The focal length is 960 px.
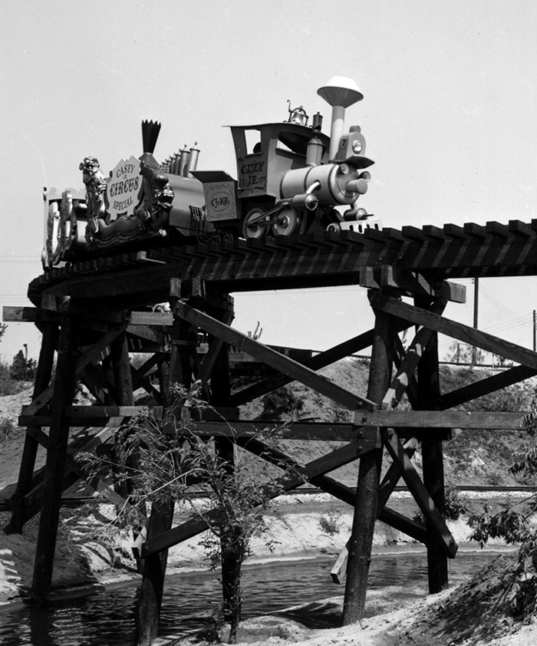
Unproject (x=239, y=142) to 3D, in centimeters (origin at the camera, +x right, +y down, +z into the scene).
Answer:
(-45, -284, 1507)

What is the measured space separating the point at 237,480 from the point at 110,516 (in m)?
11.3

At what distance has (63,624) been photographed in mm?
15644

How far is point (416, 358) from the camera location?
12.9m

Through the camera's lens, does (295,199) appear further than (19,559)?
No

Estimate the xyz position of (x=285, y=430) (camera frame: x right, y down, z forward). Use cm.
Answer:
(23, 145, 1296)

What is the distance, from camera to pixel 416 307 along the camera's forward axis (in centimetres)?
1294

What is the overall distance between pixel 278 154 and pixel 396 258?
2.95m

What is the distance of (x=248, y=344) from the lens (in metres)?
13.6

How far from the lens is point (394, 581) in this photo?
19.9m

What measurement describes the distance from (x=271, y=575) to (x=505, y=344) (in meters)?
11.0

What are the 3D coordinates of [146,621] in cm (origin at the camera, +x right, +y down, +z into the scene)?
(-174, 425, 1365)

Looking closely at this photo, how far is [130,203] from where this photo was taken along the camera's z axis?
53.5ft

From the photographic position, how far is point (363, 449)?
40.6 ft

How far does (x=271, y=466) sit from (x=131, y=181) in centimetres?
1814

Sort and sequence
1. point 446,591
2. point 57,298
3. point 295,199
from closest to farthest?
point 446,591 < point 295,199 < point 57,298

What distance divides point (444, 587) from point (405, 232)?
17.5 ft

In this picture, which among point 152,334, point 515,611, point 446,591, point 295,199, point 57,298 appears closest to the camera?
point 515,611

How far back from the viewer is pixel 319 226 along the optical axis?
14096mm

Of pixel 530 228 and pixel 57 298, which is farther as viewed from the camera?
pixel 57 298

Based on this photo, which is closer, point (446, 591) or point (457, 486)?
point (446, 591)

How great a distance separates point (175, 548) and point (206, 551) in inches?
30.3

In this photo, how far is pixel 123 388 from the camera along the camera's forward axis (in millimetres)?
20533
